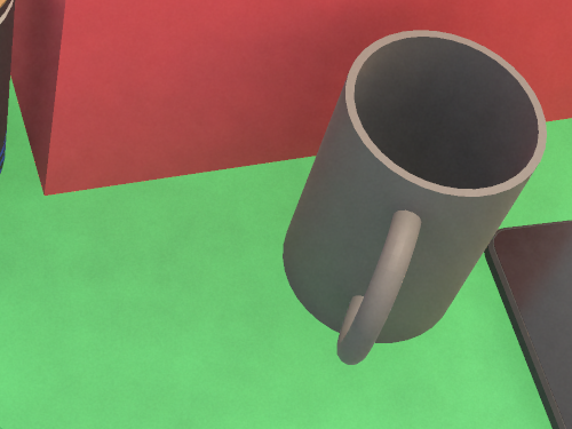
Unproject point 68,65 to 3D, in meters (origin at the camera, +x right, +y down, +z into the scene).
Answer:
(-0.074, -0.050, 0.435)

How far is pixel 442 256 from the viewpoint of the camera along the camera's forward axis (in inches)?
17.36

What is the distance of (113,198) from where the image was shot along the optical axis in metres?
0.50

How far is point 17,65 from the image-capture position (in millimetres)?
506

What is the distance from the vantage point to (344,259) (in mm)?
455

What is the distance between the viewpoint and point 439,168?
0.50m

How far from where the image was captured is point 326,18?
18.06 inches

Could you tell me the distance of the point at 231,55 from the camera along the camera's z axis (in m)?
0.46

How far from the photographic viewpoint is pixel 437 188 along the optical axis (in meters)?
0.41

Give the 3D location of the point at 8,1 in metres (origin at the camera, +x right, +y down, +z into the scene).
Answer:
(-0.088, -0.068, 0.411)

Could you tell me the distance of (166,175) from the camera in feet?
1.68
